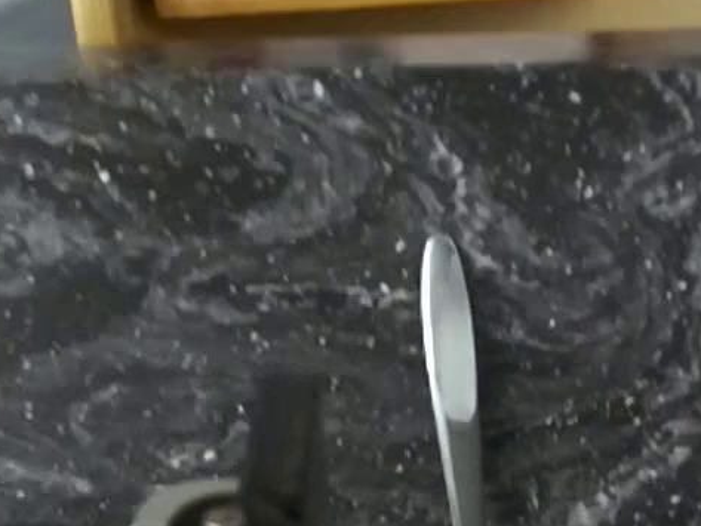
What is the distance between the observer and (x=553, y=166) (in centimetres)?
25.5

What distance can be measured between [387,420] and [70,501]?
93 millimetres

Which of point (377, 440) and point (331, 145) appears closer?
point (331, 145)

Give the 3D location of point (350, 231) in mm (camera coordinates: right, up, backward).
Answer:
(0, 7, -266)

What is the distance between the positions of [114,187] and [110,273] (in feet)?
0.075

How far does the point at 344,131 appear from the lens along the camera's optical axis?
0.257 metres

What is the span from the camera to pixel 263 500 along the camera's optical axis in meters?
0.121

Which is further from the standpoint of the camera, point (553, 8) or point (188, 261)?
point (553, 8)

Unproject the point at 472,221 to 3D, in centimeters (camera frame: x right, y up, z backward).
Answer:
(3.0, 1.0, -26.3)

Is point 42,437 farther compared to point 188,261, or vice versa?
point 42,437

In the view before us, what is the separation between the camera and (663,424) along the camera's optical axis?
280mm

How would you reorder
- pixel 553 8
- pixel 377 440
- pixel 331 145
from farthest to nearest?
pixel 553 8 > pixel 377 440 > pixel 331 145

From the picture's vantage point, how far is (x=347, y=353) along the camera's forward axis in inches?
11.00

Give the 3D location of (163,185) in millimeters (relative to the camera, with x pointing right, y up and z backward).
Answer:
(-45, 18, -266)

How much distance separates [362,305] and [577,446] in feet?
0.229

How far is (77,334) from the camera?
11.17 inches

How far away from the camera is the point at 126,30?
0.331 meters

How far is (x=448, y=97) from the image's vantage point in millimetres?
251

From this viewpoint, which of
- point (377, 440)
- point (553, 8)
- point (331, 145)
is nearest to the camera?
point (331, 145)

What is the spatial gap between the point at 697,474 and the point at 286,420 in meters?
0.182

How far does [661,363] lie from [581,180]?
0.054 meters

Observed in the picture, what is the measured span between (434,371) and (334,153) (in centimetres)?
6.0

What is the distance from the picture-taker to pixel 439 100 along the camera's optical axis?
25.2 cm
